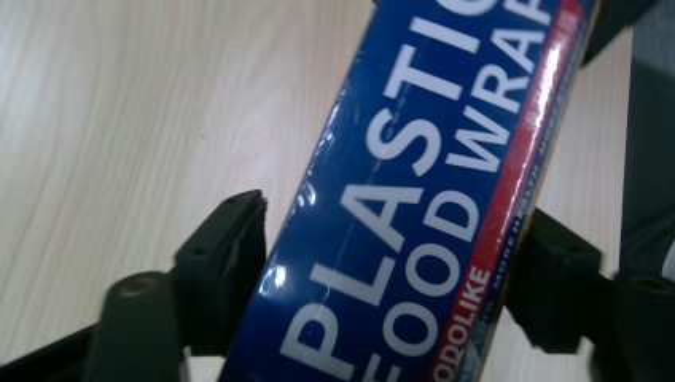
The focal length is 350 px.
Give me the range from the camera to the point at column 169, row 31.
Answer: 23.0 centimeters
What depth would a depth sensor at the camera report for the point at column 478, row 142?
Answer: 6.8 centimeters
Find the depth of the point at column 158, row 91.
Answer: 22.4 centimeters
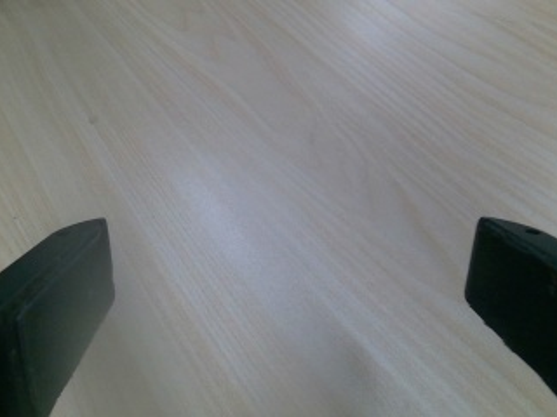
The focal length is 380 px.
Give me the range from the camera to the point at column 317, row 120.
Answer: 22.1 centimeters
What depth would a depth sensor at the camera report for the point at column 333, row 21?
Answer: 26.3 centimeters
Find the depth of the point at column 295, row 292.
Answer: 17.2 centimeters
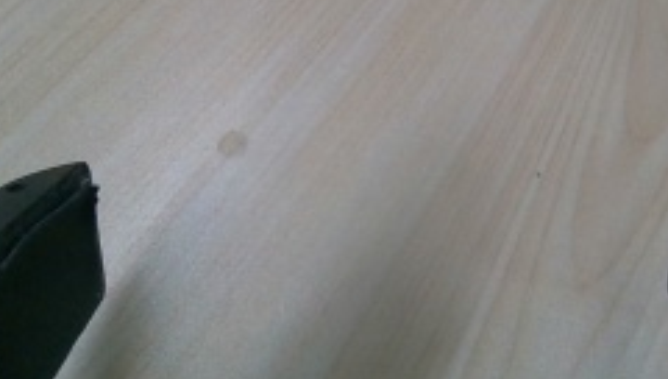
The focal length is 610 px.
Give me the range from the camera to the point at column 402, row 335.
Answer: 12.5 centimeters
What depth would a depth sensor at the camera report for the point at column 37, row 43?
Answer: 13.2 centimeters
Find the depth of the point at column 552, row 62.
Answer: 15.9 centimeters
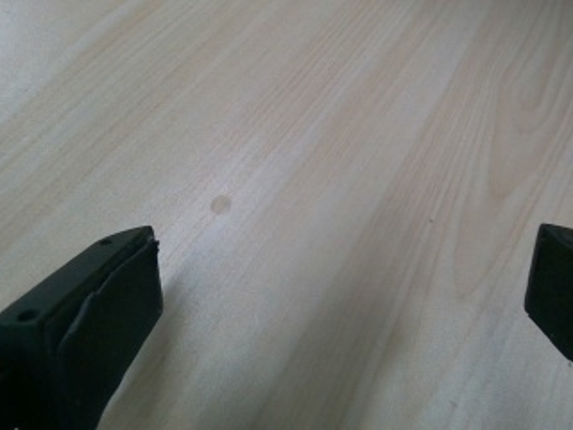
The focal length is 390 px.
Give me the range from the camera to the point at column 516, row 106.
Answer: 16.4 centimeters
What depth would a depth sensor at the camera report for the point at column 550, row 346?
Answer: 12.3 centimeters
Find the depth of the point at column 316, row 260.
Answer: 12.3 centimeters
